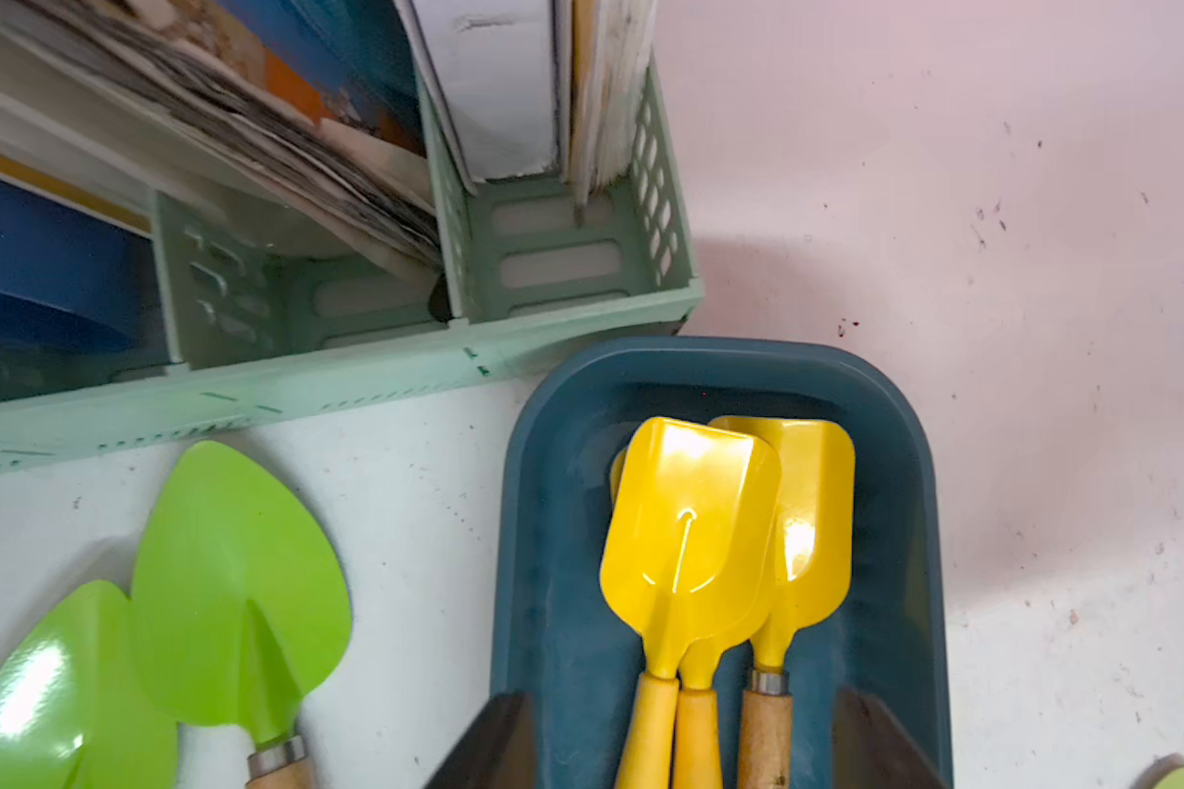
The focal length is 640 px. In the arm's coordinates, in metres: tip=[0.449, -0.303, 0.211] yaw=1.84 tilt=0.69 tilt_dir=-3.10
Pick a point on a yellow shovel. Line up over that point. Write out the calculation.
Yellow shovel: at (812, 542)
Where the gripper would land: (602, 588)
Gap right in the picture: about 0.089 m
Gap up in the picture: about 0.016 m
Picture right, in the arm's axes = (cos(yaw), sin(yaw)) = (cos(1.84), sin(1.84)) = (-0.266, 0.964)
Picture up, in the arm's axes = (-sin(yaw), cos(yaw)) = (-0.964, -0.266)
Move = gap right * picture right + gap up * picture up = 0.089 * (-0.266, 0.964) + 0.016 * (-0.964, -0.266) = (-0.039, 0.082) m
New position = tip + move = (0.449, -0.303) + (-0.039, 0.082) = (0.410, -0.221) m
Distance to move = sqrt((-0.039)^2 + 0.082^2) = 0.091 m
Already lined up (within 0.02 m)? 0.091 >= 0.02, so no
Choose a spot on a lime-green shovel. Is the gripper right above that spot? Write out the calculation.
Lime-green shovel: at (238, 579)
Where the gripper would land: (602, 588)
Gap right in the picture: about -0.143 m
Gap up in the picture: about 0.005 m
Picture right, in the arm's axes = (cos(yaw), sin(yaw)) = (cos(1.84), sin(1.84)) = (-0.266, 0.964)
Picture up, in the arm's axes = (-sin(yaw), cos(yaw)) = (-0.964, -0.266)
Move = gap right * picture right + gap up * picture up = -0.143 * (-0.266, 0.964) + 0.005 * (-0.964, -0.266) = (0.033, -0.139) m
New position = tip + move = (0.449, -0.303) + (0.033, -0.139) = (0.482, -0.442) m
Distance to move = sqrt(0.033^2 + (-0.139)^2) = 0.143 m
Lined up (within 0.02 m)? 0.143 >= 0.02, so no
